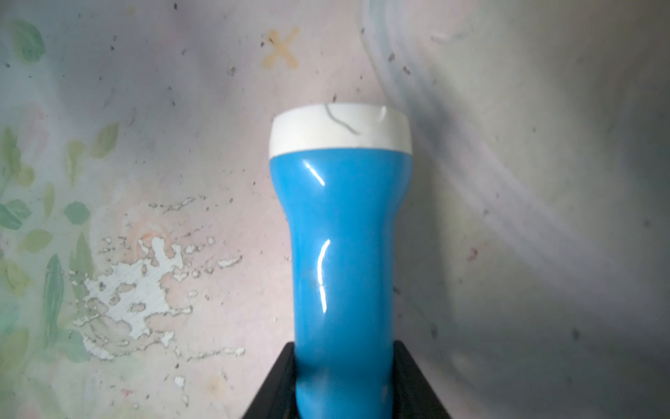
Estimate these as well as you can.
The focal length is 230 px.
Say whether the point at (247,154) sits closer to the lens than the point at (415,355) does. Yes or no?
no

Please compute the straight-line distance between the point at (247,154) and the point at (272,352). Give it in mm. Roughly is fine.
97 mm

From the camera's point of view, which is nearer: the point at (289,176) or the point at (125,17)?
the point at (289,176)

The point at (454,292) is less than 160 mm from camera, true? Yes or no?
yes

